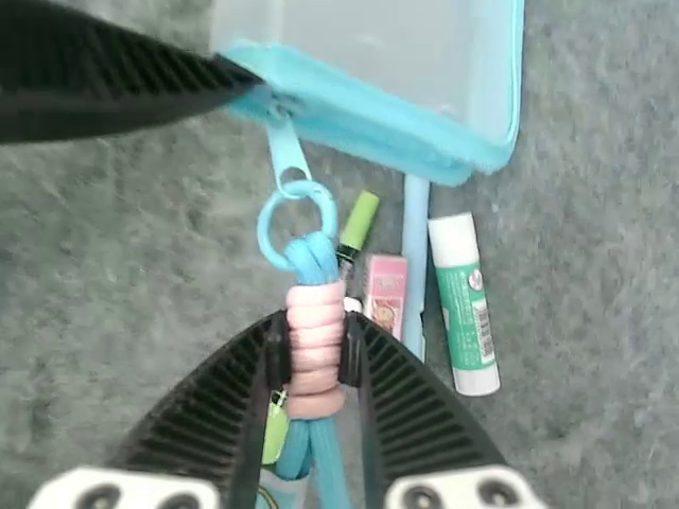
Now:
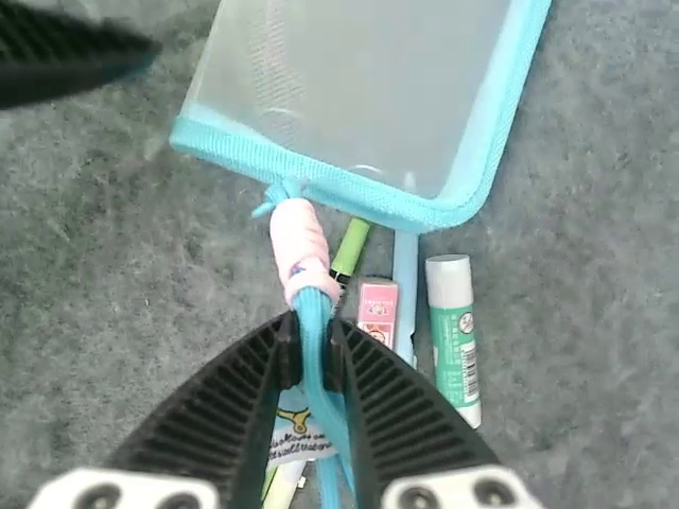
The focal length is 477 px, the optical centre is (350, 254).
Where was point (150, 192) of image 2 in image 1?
[153, 156]
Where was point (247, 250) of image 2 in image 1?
[252, 221]
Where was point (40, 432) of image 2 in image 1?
[19, 411]
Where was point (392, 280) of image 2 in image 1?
[400, 255]
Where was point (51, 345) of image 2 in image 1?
[37, 316]
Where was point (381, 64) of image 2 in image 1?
[392, 38]
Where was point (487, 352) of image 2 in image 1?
[497, 336]
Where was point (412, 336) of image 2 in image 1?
[421, 314]
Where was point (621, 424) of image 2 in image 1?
[633, 413]
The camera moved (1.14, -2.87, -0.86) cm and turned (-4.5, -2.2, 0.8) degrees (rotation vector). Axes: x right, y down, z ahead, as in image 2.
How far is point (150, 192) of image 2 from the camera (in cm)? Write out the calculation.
In image 1: (153, 156)
Lens distortion: small
Without the rotation = (153, 156) rotated by (4.5, 2.2, -0.8) degrees = (169, 121)
Shift in y = 121 − 192 = -71 px
Pixels from centre = 121 − 254 = -133 px
Depth = (focal length × move down − pixels from centre × move ahead) / shift = (477 × (-2.87) − (-133) × (-0.86)) / (-71) = (-1368.99 − 114.38) / (-71) = -1483.37 / (-71) = 20.9 cm
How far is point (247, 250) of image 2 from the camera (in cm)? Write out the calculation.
In image 1: (252, 221)
Lens distortion: small
Without the rotation = (252, 221) rotated by (4.5, 2.2, -0.8) degrees = (270, 185)
Shift in y = 185 − 250 = -65 px
Pixels from centre = 185 − 254 = -69 px
Depth = (focal length × move down − pixels from centre × move ahead) / shift = (477 × (-2.87) − (-69) × (-0.86)) / (-65) = (-1368.99 − 59.34) / (-65) = -1428.33 / (-65) = 22.0 cm
